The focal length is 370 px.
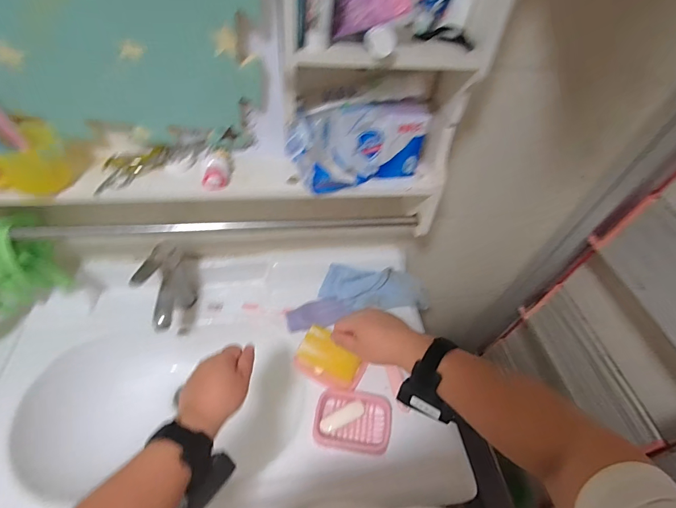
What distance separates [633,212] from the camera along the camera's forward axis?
56.0 centimetres

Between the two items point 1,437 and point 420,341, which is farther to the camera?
point 1,437

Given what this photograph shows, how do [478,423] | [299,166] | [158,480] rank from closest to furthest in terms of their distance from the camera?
[158,480]
[478,423]
[299,166]

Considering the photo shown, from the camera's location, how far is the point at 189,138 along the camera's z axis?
1.784ft

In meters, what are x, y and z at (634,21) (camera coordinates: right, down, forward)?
(0.477, -0.373, 0.593)

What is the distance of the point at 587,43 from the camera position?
2.280 ft

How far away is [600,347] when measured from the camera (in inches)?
25.15

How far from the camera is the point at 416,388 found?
0.459 meters

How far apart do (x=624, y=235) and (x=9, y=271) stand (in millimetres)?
938

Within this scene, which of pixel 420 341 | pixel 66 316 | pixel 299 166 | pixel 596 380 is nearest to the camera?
pixel 420 341

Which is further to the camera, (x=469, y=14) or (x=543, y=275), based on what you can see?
(x=543, y=275)

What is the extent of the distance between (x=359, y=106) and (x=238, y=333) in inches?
19.89

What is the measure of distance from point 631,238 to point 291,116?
0.533m

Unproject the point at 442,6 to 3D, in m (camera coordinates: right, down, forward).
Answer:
(0.120, -0.284, 0.422)

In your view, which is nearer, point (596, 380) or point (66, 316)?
point (596, 380)

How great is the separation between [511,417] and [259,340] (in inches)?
20.42

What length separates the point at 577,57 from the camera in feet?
2.370

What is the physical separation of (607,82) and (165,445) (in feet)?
2.877

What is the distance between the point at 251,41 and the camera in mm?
465

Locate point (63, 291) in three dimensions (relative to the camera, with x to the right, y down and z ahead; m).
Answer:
(-0.536, 0.074, 0.719)

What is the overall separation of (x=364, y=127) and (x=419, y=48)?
115 millimetres

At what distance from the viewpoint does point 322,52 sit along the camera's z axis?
1.299 ft

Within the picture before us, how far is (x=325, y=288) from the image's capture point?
78.3cm
